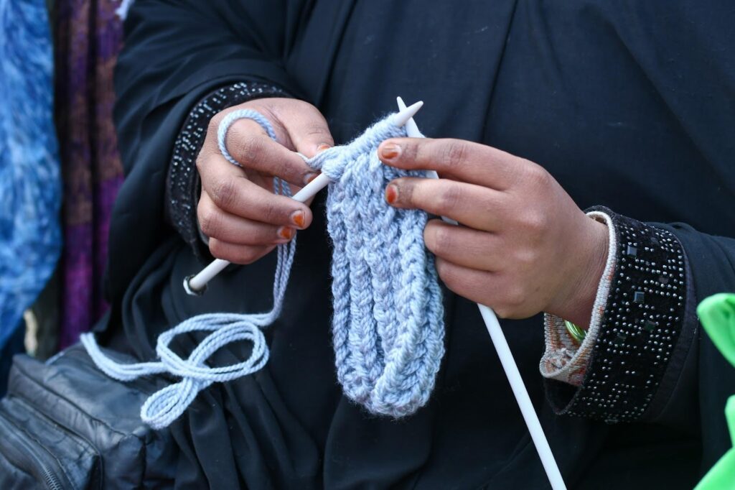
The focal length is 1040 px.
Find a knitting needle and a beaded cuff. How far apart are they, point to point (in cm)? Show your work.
Knitting needle: pixel (301, 195), depth ≈ 58.5 cm
Beaded cuff: pixel (632, 327), depth ≈ 55.3 cm
Offset across the image ≈ 19.2 cm
Depth offset = 58.5 - 55.3 = 3.2 cm
Total distance = sqrt(offset across the image^2 + depth offset^2) = sqrt(19.2^2 + 3.2^2) = 19.5 cm
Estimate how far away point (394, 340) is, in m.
0.566
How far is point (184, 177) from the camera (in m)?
0.675
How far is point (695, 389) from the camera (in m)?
0.567
